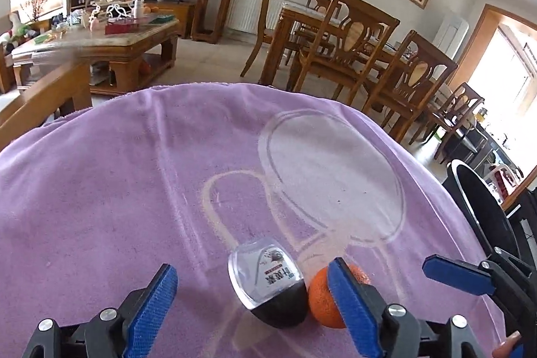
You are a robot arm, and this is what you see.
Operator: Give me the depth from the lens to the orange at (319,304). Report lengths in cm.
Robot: 10.7 centimetres
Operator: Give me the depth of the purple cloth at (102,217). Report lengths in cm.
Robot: 12.6 centimetres
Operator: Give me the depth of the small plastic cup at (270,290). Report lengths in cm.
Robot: 10.9 centimetres
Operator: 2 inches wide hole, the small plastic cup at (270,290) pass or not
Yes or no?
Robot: Yes
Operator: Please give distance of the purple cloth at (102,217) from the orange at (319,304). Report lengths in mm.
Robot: 132 millimetres
